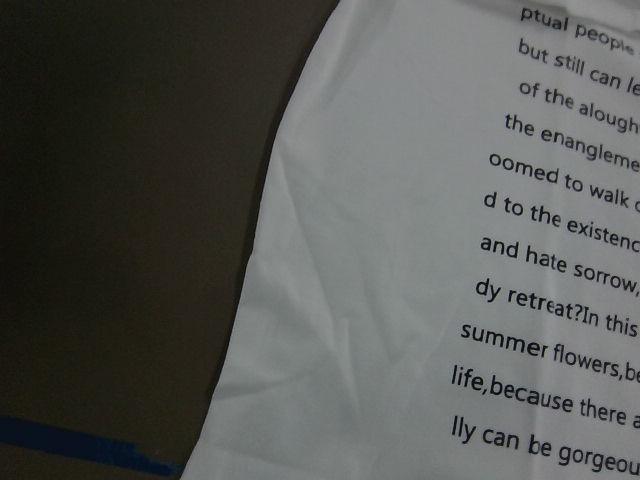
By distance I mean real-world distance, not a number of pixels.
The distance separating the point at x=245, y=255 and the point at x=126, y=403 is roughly 8 centimetres.
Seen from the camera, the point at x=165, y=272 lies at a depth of 20 centimetres.
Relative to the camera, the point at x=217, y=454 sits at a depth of 19 centimetres.
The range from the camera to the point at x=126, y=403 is 19 centimetres.
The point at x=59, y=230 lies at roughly 20 centimetres from the camera.
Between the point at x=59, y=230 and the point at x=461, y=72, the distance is 21 centimetres.
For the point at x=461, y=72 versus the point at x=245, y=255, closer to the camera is the point at x=245, y=255.
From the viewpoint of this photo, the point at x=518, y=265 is 23 centimetres away.
